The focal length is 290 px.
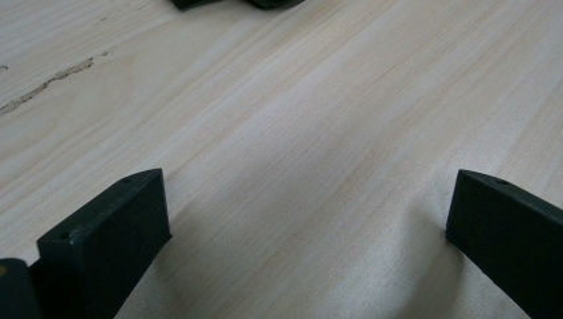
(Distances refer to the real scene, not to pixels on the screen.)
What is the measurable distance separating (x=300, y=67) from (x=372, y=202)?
0.068 meters

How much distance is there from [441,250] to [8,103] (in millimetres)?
178

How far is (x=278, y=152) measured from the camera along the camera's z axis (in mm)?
111

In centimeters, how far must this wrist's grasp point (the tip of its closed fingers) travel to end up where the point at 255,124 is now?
3.0

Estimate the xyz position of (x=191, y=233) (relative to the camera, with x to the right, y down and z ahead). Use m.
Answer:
(-0.030, 0.025, 0.097)

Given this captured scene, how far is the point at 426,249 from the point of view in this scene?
0.094m

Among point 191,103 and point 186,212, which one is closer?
point 186,212

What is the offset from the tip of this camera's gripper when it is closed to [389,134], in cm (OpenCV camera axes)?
(3.3, -1.7, 0.1)

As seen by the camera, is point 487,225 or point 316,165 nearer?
point 487,225

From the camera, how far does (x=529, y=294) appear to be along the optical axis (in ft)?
0.204

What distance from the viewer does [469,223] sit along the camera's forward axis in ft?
0.255

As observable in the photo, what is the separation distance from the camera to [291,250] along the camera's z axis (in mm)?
94

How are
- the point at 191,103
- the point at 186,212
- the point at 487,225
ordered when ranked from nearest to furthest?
the point at 487,225
the point at 186,212
the point at 191,103

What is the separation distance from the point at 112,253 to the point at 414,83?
0.127 meters

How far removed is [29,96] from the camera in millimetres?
122

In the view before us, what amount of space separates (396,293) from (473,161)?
0.193ft

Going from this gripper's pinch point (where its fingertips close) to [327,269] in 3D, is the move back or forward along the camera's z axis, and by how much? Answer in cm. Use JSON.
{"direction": "back", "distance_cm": 2.2}

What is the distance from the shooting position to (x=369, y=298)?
88 mm

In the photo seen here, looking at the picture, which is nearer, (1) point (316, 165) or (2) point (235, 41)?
(1) point (316, 165)

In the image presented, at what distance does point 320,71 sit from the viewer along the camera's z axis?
129 millimetres

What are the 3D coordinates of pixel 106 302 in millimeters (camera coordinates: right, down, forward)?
(-37, 30, 60)

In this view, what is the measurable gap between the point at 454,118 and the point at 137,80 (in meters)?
0.136

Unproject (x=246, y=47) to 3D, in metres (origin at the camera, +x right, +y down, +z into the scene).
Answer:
(-0.017, -0.053, 0.136)

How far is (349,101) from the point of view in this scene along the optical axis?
0.122 meters

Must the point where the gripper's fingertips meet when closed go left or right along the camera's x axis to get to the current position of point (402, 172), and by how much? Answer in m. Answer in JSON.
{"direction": "right", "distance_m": 0.035}

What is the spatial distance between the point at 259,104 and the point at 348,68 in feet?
0.146

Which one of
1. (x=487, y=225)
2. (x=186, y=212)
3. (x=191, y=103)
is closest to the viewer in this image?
(x=487, y=225)
